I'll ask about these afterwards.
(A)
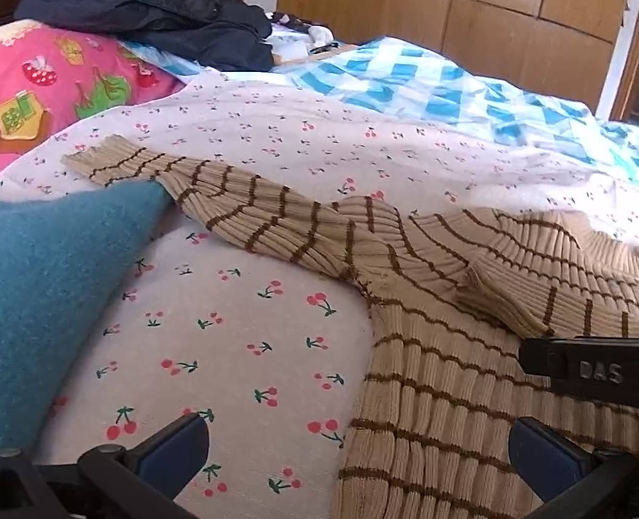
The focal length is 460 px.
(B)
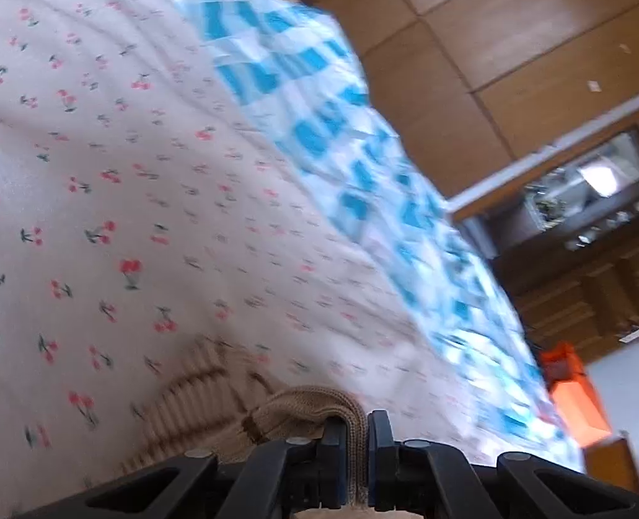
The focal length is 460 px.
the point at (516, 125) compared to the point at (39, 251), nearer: the point at (39, 251)
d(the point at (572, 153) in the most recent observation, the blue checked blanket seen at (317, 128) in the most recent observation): 243.4 cm
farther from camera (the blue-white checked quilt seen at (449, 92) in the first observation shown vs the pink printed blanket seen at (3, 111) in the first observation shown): the blue-white checked quilt
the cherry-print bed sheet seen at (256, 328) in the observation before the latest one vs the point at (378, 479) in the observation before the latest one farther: the cherry-print bed sheet seen at (256, 328) in the observation before the latest one
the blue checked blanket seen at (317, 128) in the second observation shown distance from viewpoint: 63.2 cm
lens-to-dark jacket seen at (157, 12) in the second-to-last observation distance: 61.0 cm
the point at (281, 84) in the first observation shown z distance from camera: 64.7 cm
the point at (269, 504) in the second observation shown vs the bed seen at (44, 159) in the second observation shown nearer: the point at (269, 504) in the second observation shown
